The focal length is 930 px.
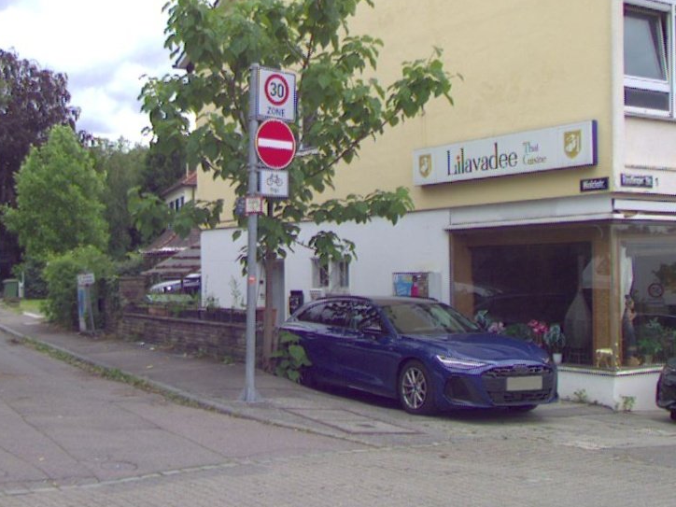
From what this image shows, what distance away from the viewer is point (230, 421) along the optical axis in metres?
9.72

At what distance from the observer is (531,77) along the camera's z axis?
48.3 ft

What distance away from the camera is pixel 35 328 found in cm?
2242

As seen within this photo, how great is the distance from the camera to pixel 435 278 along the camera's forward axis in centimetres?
1609

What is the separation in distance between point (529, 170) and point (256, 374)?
5.19 m

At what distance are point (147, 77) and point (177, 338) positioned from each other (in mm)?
4680

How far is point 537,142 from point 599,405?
3.78 metres

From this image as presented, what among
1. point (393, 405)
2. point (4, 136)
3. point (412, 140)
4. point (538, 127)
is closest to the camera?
point (393, 405)

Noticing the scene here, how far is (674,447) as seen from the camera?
10.1m

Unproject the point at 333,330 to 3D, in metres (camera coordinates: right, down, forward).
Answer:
(-0.10, 1.08, 13.58)

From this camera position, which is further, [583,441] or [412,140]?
[412,140]

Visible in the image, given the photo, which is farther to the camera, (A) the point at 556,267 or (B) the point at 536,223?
(A) the point at 556,267

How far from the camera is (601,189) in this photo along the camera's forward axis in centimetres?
1392

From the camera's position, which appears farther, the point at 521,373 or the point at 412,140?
the point at 412,140

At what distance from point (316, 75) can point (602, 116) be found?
160 inches

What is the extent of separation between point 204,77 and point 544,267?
8822 mm

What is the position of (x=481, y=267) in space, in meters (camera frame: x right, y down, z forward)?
(2.90, 0.29, 20.11)

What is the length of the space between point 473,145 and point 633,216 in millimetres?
2740

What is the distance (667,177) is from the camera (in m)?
14.3

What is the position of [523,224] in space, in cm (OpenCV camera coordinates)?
(277, -43, 1493)

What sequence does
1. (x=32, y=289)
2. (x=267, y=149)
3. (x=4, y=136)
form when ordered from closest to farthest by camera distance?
(x=267, y=149) → (x=32, y=289) → (x=4, y=136)

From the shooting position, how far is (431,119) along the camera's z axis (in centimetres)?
1635

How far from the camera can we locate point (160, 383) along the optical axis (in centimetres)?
1228
